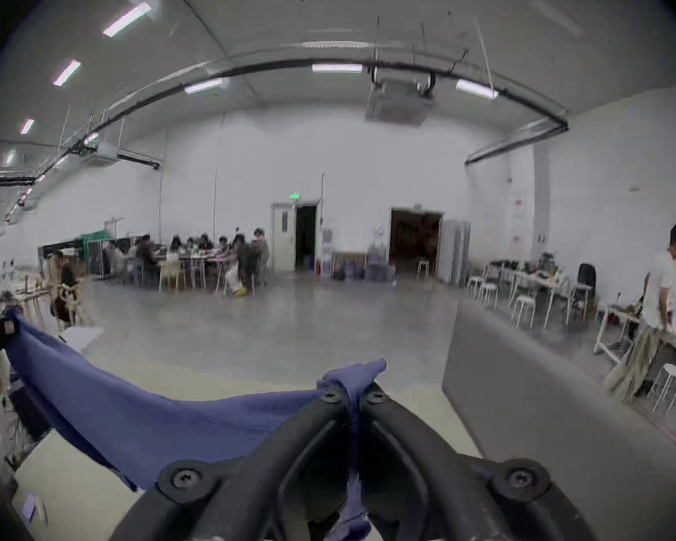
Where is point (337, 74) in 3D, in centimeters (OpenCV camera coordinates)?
(-8.5, -495.4, 462.1)

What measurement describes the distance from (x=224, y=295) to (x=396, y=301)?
3.558 metres

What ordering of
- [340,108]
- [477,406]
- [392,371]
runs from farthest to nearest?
[340,108], [392,371], [477,406]

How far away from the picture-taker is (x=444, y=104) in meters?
5.388

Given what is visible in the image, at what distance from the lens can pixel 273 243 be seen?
6.985 m

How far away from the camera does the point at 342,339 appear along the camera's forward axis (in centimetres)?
291.3

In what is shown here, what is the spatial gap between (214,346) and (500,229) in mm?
8439

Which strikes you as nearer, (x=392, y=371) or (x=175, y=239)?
(x=392, y=371)

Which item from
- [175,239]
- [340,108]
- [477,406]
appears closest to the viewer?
[477,406]

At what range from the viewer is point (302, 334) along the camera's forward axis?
302.3 cm

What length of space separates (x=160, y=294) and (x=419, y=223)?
7363 mm

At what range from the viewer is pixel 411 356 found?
98.27 inches

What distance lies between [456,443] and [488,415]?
0.205 meters

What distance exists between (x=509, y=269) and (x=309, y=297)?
4516 mm

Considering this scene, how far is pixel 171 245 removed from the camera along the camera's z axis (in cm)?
444.8

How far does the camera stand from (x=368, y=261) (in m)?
6.505

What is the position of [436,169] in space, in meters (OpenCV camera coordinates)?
(2.990, -3.154, 6.447)

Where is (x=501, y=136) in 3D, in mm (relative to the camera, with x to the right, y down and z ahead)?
(5597, -4783, 6019)

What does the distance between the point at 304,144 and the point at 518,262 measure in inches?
260.97

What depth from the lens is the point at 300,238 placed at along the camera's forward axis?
7.204 metres

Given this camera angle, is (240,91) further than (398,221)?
No

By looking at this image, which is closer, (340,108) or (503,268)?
(503,268)

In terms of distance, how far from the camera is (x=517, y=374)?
566mm
